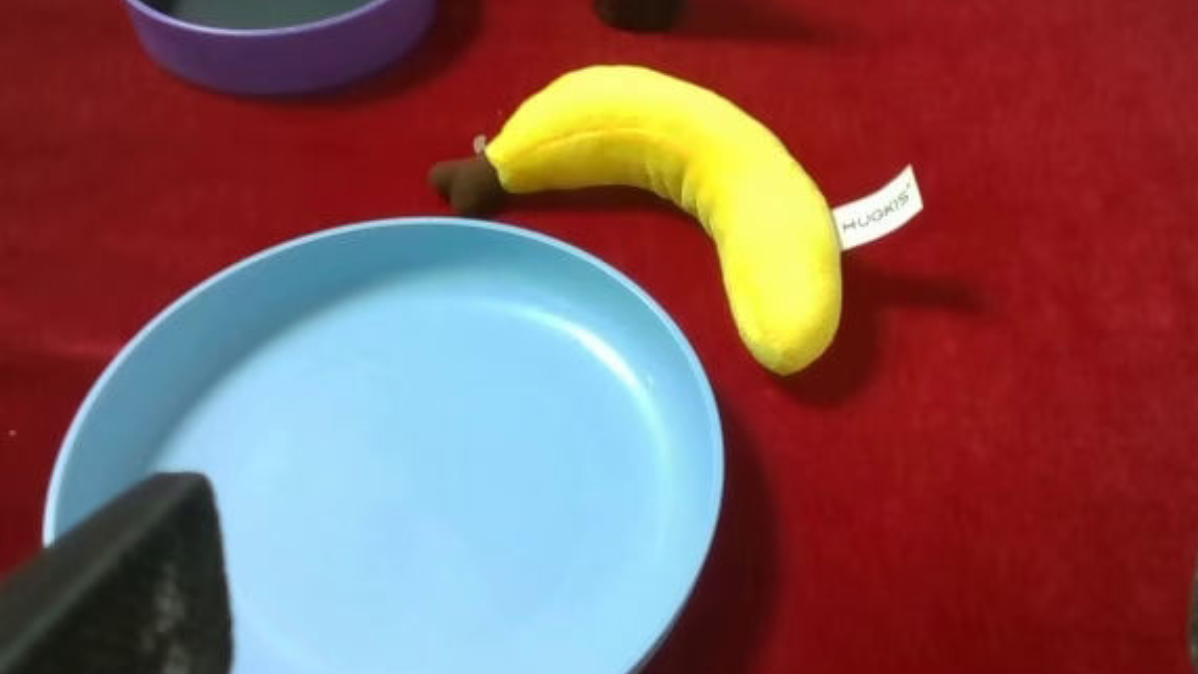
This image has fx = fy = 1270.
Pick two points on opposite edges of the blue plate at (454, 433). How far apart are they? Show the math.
Actual span ≈ 20.3 cm
Opposite edges: (55, 475), (722, 475)
Apparent span = 722 − 55 = 667 px
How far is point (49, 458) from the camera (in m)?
0.44
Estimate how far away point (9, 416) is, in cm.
44.7
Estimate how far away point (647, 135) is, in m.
0.50
